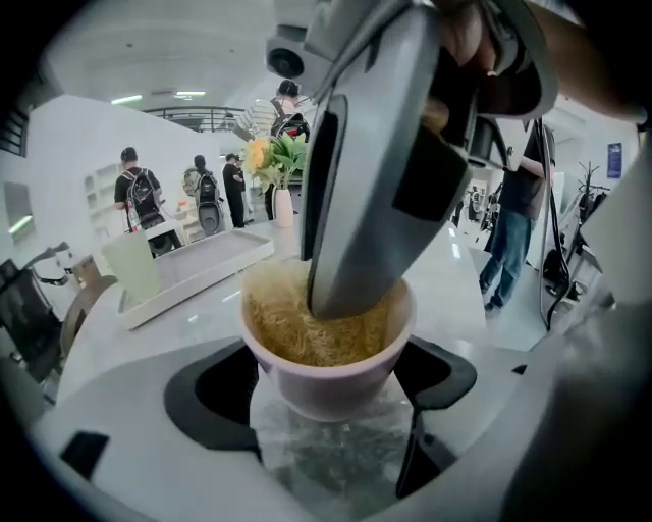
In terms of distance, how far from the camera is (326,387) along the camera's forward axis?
1.96 inches

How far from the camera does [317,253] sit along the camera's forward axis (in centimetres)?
6.7

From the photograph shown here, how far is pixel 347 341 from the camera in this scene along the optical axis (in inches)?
3.32

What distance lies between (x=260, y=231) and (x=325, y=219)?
484 millimetres

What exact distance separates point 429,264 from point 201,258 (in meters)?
0.481

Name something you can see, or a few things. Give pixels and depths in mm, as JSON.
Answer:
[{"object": "pink cup", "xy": [329, 379], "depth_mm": 46}]

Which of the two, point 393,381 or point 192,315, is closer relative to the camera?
point 393,381

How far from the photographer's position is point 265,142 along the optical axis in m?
0.340

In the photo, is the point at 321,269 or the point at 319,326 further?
the point at 319,326

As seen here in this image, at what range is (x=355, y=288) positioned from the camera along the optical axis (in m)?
0.059

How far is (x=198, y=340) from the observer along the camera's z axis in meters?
0.132

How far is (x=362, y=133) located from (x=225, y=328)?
0.680 ft

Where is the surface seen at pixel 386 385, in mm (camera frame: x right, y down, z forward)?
(48, 101, 99)

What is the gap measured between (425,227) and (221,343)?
197 mm

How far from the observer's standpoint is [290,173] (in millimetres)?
433

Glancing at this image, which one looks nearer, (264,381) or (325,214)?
(325,214)

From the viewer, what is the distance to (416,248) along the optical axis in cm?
4.9

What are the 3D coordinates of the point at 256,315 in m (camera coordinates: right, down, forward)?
(-0.035, 0.027, 0.069)
